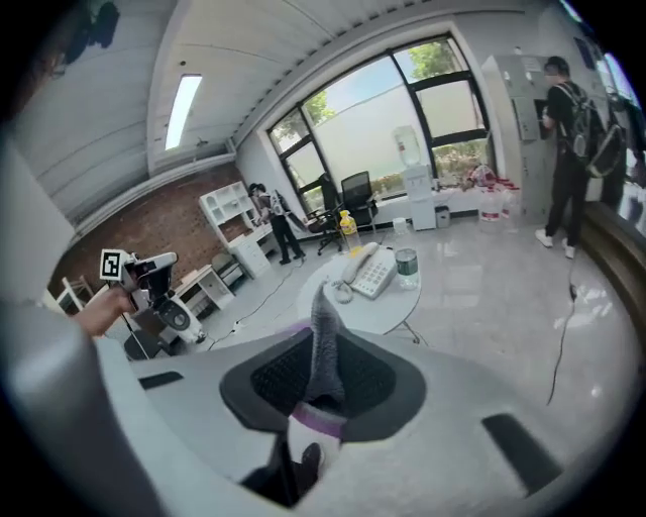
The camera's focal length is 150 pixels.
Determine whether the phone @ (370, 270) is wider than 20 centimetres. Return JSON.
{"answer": false}
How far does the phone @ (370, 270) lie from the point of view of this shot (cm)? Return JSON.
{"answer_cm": 54.8}
